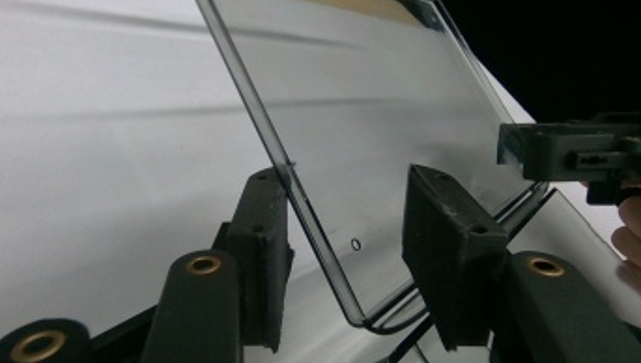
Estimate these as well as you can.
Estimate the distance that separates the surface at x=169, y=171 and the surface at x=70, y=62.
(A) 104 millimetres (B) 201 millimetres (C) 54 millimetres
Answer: (C)
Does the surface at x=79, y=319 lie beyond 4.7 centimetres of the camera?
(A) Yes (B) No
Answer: (A)
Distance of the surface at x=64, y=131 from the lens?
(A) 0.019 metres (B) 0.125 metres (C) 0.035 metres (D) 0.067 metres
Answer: (B)
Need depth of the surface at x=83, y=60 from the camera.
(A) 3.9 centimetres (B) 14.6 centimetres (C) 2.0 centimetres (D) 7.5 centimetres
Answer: (B)
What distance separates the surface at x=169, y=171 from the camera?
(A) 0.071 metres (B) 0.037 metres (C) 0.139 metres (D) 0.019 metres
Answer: (C)
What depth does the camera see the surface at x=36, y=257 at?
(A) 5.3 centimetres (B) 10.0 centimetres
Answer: (B)
